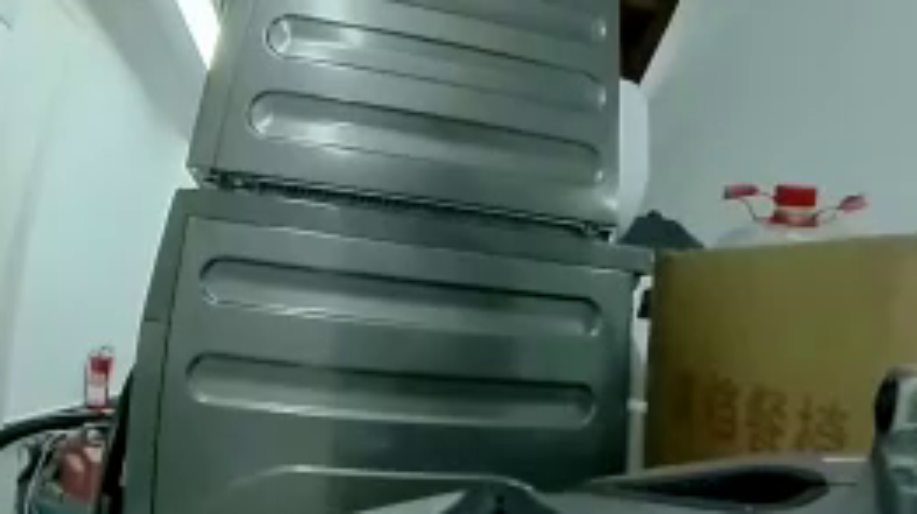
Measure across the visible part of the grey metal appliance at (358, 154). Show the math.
Actual size ≈ 44.7 cm
Edges: (193, 136), (614, 184)
Apparent size = √((614 - 193)² + (184 - 136)²) = 424 px
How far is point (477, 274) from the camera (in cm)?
52.8
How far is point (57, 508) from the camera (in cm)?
75.6
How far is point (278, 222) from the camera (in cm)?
48.6
